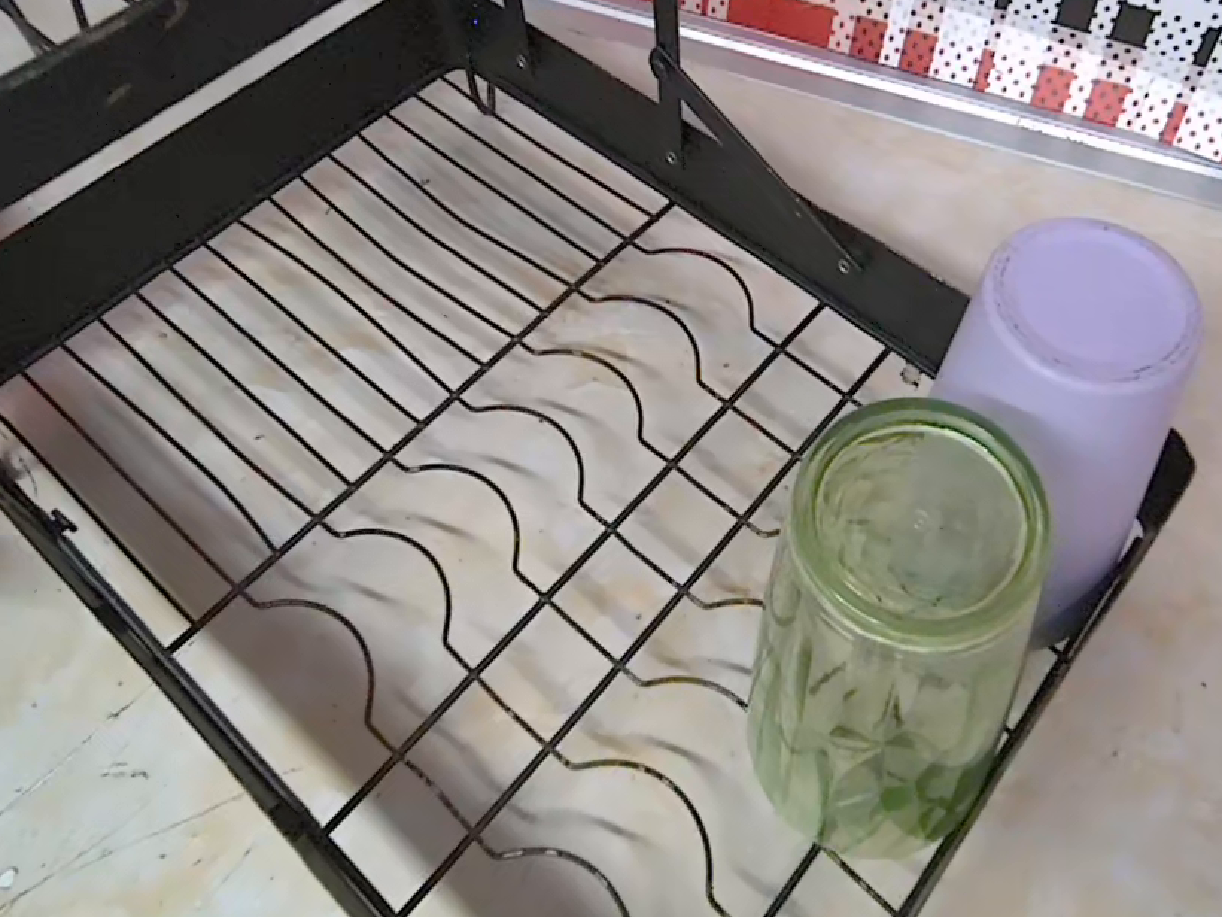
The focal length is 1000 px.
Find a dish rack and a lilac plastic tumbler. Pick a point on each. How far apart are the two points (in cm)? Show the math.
Dish rack: at (386, 348), depth ~ 44.0 cm
Lilac plastic tumbler: at (1072, 360), depth ~ 27.6 cm
Difference in the image plane ~ 24.7 cm
Depth difference = 44.0 - 27.6 = 16.4 cm
Total distance = sqrt(difference in the image plane**2 + depth difference**2) = sqrt(24.7**2 + 16.4**2) = 29.6 cm
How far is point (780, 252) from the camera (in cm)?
45.2
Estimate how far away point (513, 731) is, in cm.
35.8
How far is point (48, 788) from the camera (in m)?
0.355
